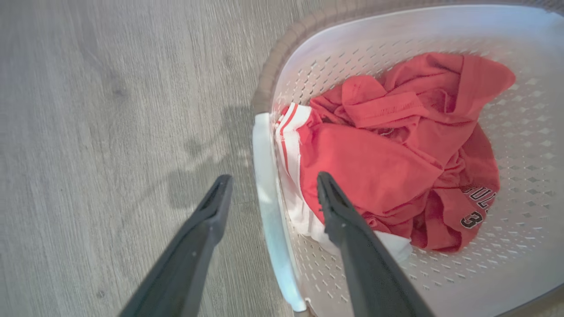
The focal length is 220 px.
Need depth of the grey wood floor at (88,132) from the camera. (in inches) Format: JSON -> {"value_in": 10.2}
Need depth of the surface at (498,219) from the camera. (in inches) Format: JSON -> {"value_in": 9.1}
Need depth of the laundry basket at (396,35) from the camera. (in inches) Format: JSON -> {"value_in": 6.9}
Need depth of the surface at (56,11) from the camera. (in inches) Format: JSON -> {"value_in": 10.1}
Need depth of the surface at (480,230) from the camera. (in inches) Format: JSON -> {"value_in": 9.2}
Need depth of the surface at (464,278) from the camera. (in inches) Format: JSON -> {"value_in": 7.6}
